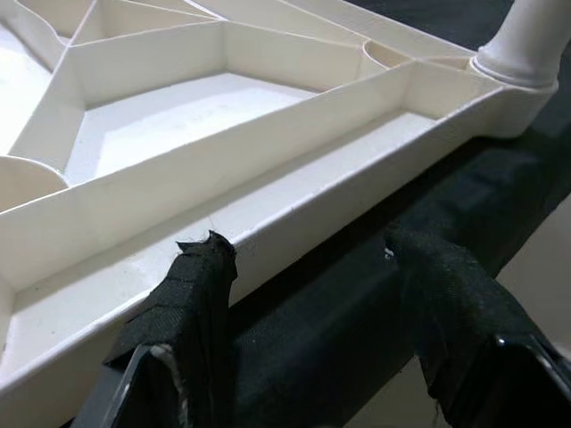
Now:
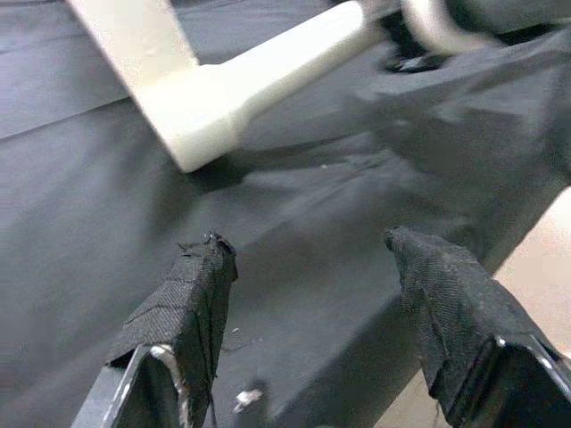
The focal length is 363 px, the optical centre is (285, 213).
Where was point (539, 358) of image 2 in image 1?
on the gripper
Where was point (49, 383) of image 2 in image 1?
hidden
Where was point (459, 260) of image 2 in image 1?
on the gripper
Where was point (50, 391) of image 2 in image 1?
hidden
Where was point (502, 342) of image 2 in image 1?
on the gripper
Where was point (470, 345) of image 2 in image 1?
on the gripper
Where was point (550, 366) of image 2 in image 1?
on the gripper
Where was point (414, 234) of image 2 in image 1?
on the gripper
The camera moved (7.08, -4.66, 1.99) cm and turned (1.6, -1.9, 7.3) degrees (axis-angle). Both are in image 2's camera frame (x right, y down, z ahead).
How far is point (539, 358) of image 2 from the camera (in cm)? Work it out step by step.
Match in image 1: it moves with the camera, so can't triangulate
Estimated depth ≈ 5.7 cm
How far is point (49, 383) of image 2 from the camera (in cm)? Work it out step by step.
Match in image 1: hidden, so can't triangulate
Estimated depth ≈ 14.1 cm
